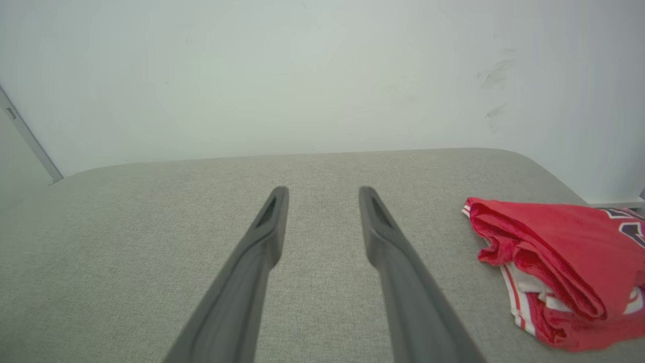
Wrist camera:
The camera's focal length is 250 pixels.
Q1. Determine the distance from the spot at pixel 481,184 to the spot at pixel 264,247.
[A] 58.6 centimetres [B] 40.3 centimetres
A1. B

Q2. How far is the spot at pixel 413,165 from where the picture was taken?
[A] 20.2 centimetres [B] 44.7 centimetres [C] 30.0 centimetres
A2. B

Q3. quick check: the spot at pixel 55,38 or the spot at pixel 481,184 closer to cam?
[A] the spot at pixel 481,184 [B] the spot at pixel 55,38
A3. A

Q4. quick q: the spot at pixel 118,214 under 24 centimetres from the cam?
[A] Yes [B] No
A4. B

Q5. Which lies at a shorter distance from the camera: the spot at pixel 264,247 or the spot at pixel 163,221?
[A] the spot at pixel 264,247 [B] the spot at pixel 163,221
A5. A

